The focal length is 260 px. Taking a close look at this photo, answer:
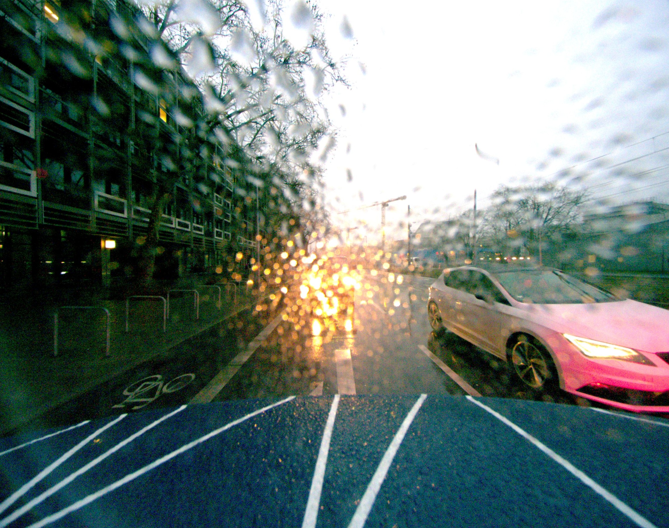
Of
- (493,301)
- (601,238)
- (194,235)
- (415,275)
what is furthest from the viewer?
(601,238)

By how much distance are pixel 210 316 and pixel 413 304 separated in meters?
7.28

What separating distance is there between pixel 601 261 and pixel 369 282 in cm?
4302

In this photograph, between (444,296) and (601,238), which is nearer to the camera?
(444,296)

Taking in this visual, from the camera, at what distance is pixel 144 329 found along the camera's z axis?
22.5 ft

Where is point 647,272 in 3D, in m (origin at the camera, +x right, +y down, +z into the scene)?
(34.21, 1.01, 27.33)

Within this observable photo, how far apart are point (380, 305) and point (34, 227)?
52.9 feet

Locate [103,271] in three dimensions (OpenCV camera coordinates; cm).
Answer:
(-1434, 44, 1616)

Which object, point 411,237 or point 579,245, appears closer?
point 411,237

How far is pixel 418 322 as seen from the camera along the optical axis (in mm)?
6862

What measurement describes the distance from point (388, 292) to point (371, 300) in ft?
9.98

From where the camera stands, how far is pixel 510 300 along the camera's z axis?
15.1ft

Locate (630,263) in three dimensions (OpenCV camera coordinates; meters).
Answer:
(41.59, -0.06, 35.27)

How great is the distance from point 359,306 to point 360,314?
1.42 metres

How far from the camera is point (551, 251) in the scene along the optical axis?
161 ft

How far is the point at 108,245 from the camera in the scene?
16.3m

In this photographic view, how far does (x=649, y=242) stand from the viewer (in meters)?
33.0

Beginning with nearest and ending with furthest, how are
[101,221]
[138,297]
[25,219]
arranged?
[138,297]
[25,219]
[101,221]

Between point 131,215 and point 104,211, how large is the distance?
6.30 feet

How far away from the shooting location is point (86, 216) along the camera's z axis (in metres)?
13.5

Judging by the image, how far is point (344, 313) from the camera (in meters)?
8.53

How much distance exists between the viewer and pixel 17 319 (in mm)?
7695

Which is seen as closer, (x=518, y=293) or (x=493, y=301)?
(x=518, y=293)
